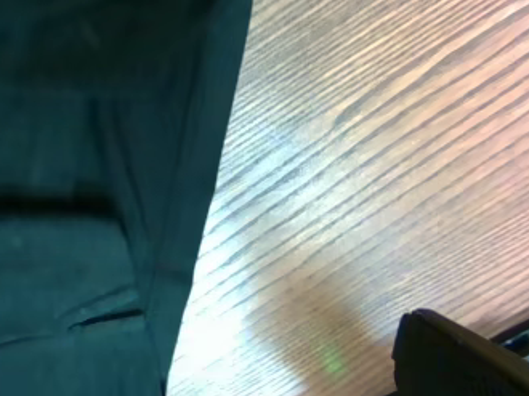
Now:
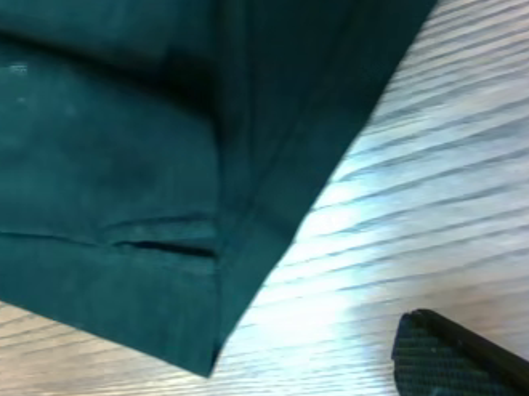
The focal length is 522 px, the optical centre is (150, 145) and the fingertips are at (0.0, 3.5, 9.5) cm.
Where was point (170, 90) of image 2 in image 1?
[84, 208]
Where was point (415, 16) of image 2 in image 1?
[220, 125]
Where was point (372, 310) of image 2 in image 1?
[258, 313]
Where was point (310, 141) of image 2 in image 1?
[181, 214]
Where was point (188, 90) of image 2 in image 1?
[95, 205]
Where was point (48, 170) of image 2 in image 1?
[6, 289]
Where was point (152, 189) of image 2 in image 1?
[85, 279]
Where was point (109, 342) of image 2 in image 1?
out of view
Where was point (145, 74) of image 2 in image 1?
[64, 203]
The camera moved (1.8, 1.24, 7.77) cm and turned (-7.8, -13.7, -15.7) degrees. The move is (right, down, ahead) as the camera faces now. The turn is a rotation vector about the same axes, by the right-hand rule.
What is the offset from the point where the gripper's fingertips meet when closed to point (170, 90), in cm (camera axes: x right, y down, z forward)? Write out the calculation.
Same point in image 1: (84, 208)
Lens distortion: small
Without the rotation = (84, 208) rotated by (7.8, 13.7, 15.7) degrees = (203, 134)
Shift in y = 134 - 90 = 44 px
Pixels from centre = 134 - 145 = -11 px
Depth = (focal length * move down - pixels from centre * move ahead) / shift = (522 * 1.24 - (-11) * 7.77) / 44 = (647.28 - (-85.47)) / 44 = 732.75 / 44 = 16.7 cm
Right of the camera = (x - centre x) * depth / focal length = (170 - 150) * 16.7 / 522 = 0.6 cm
Down from the camera = (y - centre y) * depth / focal length = (90 - 145) * 16.7 / 522 = -1.8 cm
From the fingertips = (right, down, depth) - fingertips = (0.6, -1.8, 16.7) - (0.0, 3.5, 9.5) = (0.6, -5.3, 7.2) cm
Between the fingers? no
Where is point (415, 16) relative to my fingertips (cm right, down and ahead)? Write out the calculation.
Same point in image 1: (220, 125)
Lens distortion: small
Without the rotation = (220, 125) rotated by (7.8, 13.7, 15.7) degrees = (368, 89)
Shift in y = 89 - 16 = 73 px
Pixels from centre = 89 - 145 = -56 px
Depth = (focal length * move down - pixels from centre * move ahead) / shift = (522 * 1.24 - (-56) * 7.77) / 73 = (647.28 - (-435.12)) / 73 = 1082.4 / 73 = 14.8 cm
Right of the camera = (x - centre x) * depth / focal length = (415 - 150) * 14.8 / 522 = 7.5 cm
Down from the camera = (y - centre y) * depth / focal length = (16 - 145) * 14.8 / 522 = -3.7 cm
From the fingertips = (right, down, depth) - fingertips = (7.5, -3.7, 14.8) - (0.0, 3.5, 9.5) = (7.5, -7.2, 5.3) cm
Between the fingers? no
